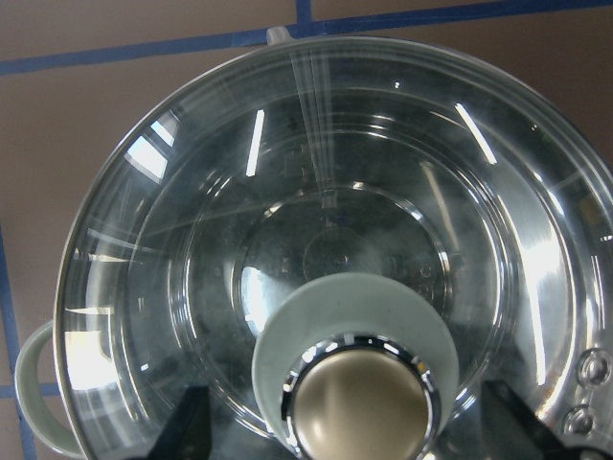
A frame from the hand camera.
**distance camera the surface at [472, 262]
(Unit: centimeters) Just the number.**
24.7

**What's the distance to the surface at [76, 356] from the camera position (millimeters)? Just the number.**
191

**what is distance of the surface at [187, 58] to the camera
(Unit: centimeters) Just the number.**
30.4

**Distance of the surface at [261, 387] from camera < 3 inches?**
no

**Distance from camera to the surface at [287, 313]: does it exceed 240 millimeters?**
no

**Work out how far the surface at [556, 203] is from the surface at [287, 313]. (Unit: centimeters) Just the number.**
12.2

